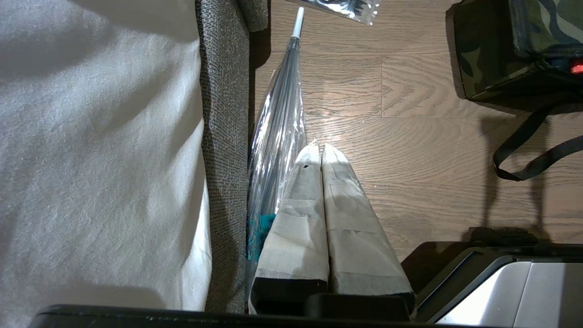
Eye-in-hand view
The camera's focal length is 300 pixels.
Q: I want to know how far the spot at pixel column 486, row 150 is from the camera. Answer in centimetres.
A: 58.6
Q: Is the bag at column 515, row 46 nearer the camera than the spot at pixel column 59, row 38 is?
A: no
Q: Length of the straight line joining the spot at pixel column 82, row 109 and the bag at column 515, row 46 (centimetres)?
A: 51.6
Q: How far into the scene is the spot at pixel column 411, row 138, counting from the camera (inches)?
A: 23.4
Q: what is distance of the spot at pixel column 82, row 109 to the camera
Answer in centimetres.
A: 14.5
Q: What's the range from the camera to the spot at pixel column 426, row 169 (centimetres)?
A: 58.9
